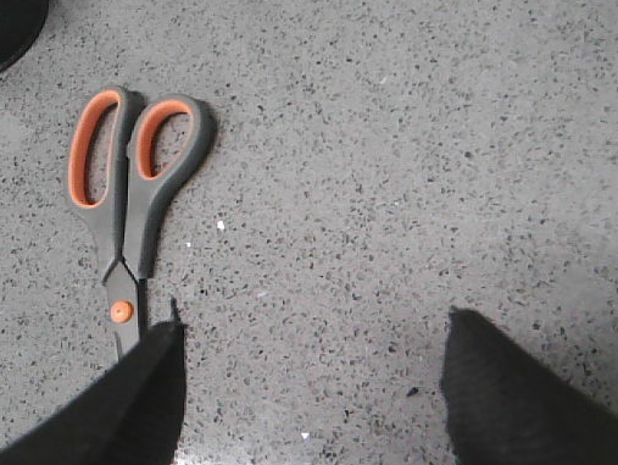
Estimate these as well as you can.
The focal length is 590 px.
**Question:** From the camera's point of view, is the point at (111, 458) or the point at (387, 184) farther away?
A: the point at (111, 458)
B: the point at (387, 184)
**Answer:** B

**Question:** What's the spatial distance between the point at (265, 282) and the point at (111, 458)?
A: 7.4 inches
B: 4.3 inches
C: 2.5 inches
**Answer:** A

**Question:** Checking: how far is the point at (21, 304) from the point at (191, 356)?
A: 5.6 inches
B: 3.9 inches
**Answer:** B

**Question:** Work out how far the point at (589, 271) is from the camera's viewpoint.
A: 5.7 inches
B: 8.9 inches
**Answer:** B

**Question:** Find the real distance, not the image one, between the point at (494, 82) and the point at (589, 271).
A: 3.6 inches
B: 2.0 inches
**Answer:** A

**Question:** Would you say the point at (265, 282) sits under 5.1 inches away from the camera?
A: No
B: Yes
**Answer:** A

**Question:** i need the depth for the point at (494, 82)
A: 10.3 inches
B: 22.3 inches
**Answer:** A

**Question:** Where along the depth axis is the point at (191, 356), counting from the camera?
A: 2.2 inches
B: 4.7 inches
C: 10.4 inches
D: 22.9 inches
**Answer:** C

